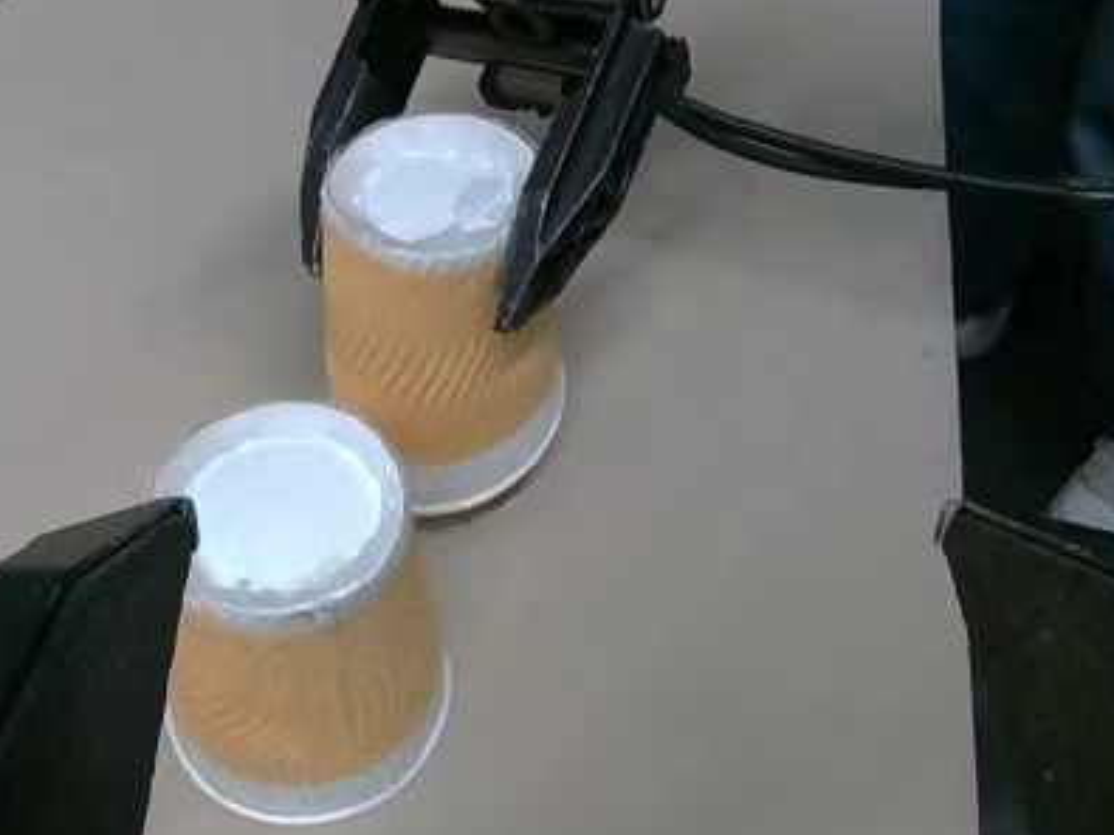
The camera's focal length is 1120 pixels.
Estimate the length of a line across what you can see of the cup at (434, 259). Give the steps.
Actual span ≈ 10.1 cm
Opposite edges: (421, 116), (459, 511)
Apparent span = √((459 − 421)² + (511 − 116)²) = 397 px
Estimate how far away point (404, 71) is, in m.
0.30
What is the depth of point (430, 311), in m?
0.25
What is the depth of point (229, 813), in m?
0.26
